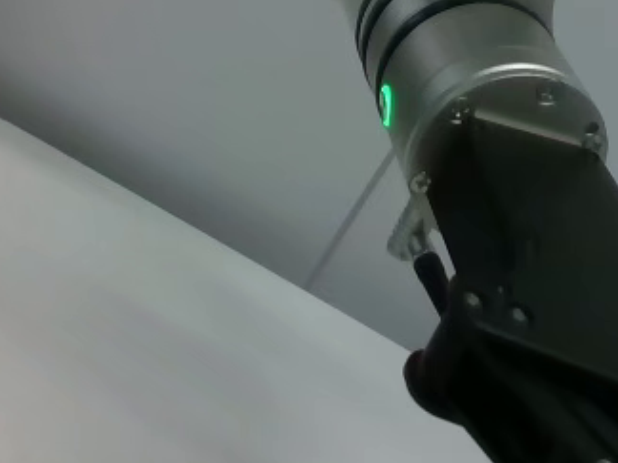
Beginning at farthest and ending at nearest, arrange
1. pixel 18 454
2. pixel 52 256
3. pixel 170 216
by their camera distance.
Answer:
pixel 170 216
pixel 52 256
pixel 18 454

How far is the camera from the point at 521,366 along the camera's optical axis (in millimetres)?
234

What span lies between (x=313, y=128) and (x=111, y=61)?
12.4 cm

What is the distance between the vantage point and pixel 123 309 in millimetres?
552

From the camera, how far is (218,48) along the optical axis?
686mm

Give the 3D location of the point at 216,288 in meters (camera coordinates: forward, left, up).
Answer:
(0.627, 0.049, -0.030)

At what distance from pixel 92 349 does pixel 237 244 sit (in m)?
0.233

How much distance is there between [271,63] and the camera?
0.686m

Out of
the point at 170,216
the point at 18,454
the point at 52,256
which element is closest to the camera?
the point at 18,454

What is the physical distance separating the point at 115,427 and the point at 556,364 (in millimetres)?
273

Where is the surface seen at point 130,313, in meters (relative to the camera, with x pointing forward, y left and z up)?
(0.553, 0.082, -0.037)

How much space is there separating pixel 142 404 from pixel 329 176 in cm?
25.1

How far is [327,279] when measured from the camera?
741 mm

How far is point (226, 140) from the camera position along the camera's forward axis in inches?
27.75

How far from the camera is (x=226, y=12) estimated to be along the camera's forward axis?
678 millimetres

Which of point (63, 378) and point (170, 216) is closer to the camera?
point (63, 378)

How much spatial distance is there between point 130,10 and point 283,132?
0.371ft

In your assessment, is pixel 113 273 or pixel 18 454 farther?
pixel 113 273

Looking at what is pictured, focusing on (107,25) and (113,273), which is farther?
(107,25)

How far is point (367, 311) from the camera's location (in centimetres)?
74.6

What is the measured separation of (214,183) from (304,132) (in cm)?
6.4

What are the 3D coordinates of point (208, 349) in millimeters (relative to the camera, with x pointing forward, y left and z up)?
(564, 47, -56)

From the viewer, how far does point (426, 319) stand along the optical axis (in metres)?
0.742
